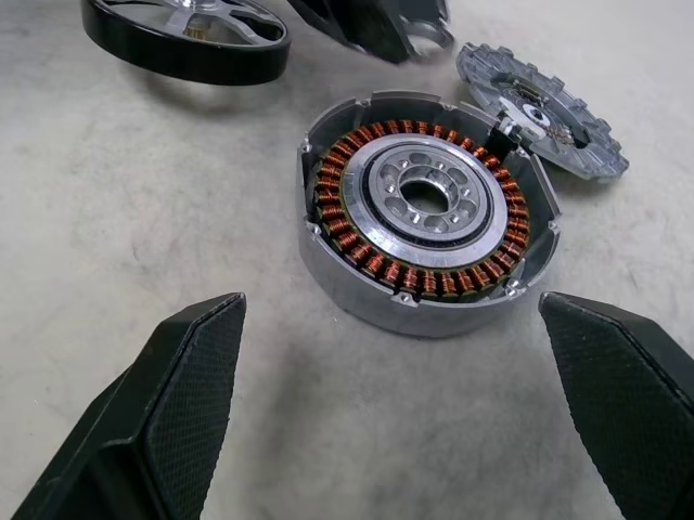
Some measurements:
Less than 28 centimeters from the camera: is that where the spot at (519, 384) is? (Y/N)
Y.
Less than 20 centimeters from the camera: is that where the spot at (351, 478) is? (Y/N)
Y.
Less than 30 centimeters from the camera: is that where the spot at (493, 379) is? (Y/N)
Y.
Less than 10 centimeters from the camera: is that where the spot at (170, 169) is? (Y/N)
N.
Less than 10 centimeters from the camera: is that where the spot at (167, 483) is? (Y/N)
Y.
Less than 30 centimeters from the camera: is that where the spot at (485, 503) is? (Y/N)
Y.
